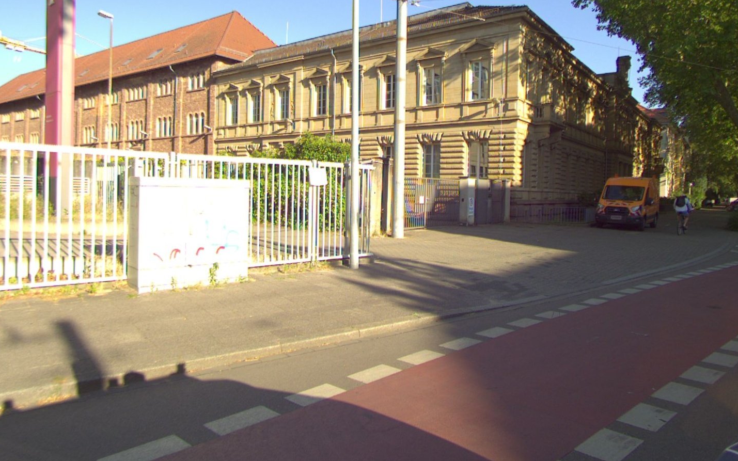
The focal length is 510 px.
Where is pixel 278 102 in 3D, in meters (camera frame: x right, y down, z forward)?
(-6.45, -8.72, 35.48)

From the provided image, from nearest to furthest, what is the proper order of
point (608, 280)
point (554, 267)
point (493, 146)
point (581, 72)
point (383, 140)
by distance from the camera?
point (608, 280)
point (554, 267)
point (493, 146)
point (383, 140)
point (581, 72)

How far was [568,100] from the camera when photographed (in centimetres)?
3435

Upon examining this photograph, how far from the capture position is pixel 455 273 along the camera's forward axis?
9741mm

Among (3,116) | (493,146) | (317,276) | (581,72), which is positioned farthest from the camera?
(3,116)

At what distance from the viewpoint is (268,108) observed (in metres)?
35.8

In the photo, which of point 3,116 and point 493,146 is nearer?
point 493,146

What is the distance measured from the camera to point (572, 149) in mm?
35108

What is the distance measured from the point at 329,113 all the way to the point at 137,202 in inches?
1048

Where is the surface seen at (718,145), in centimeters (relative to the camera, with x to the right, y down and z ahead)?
(4936, -1179, 7620)

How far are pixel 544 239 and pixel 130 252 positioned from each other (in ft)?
44.5

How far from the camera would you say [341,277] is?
859cm

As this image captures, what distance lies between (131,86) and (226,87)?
1433 cm

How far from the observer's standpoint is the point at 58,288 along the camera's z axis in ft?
21.3

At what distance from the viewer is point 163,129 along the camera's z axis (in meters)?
43.9

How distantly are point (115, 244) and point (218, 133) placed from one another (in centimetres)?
3412

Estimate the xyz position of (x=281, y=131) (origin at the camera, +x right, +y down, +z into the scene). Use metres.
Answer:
(-6.07, -6.59, 34.85)

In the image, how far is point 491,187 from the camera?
24178 millimetres

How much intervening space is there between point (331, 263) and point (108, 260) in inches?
156

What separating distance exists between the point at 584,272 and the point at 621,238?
9.12 m

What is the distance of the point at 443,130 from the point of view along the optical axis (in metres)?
28.1

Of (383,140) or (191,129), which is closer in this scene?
(383,140)

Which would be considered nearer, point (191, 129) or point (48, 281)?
point (48, 281)
